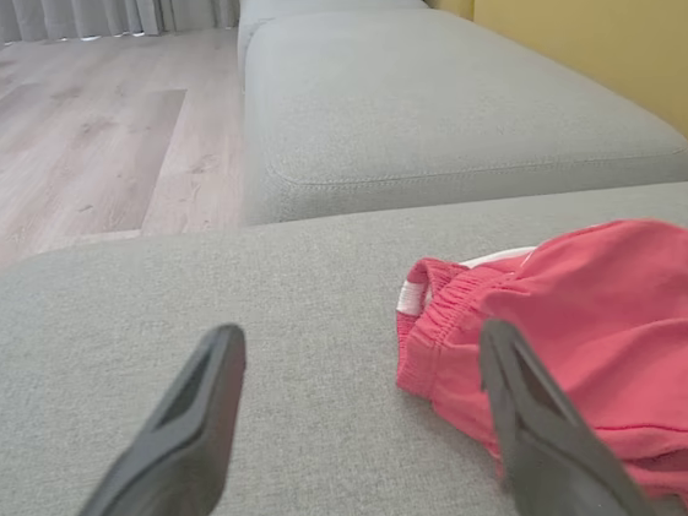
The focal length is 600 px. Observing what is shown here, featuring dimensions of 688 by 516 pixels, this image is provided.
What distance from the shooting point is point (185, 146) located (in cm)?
180.6

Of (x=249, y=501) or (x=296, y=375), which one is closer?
(x=249, y=501)

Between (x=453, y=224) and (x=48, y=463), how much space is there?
0.326m

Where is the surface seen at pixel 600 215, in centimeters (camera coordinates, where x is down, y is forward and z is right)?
(-3.4, 47.6, 20.5)

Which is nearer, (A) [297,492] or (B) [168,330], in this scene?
(A) [297,492]

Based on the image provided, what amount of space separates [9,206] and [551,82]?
1.267 metres

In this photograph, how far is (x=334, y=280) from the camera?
407mm

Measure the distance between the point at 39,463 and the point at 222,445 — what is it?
0.823ft

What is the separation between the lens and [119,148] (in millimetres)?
1808

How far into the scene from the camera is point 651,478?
8.87 inches

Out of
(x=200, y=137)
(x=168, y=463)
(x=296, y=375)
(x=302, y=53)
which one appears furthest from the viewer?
(x=200, y=137)

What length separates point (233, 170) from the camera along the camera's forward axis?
63.66 inches

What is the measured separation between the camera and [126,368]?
341mm

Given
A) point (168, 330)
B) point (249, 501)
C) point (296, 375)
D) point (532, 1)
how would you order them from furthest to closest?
point (532, 1)
point (168, 330)
point (296, 375)
point (249, 501)

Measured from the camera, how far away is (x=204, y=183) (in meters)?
1.547

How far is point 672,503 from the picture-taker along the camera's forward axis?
0.780ft

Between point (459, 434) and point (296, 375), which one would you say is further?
point (296, 375)

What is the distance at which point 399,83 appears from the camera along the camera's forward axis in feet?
2.857

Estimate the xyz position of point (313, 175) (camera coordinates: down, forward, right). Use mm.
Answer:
(-93, 685, -34)

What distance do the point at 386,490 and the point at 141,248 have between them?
32.0cm

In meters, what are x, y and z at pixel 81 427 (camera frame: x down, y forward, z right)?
(0.087, 0.304, -0.134)

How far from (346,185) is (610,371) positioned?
454 mm

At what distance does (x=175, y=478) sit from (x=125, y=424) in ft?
0.831
